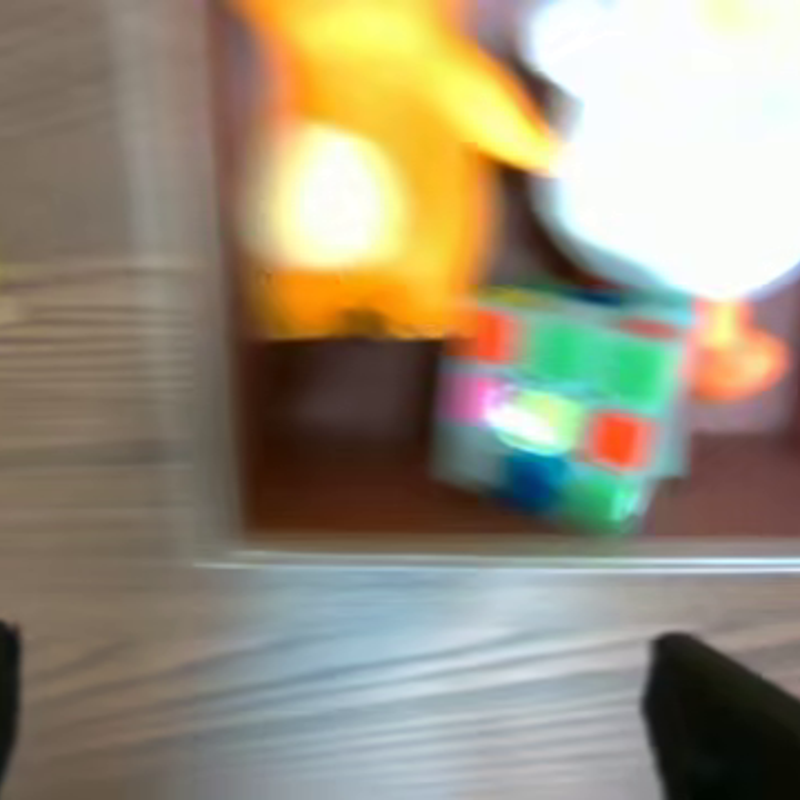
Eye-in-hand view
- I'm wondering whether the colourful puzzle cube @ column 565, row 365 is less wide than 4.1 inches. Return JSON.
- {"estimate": true}
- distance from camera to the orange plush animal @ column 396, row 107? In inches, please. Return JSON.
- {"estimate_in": 7.1}
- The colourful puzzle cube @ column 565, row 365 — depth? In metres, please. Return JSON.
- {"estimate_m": 0.188}
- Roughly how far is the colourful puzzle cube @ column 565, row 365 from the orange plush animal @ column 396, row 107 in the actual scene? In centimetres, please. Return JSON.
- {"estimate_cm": 7.9}
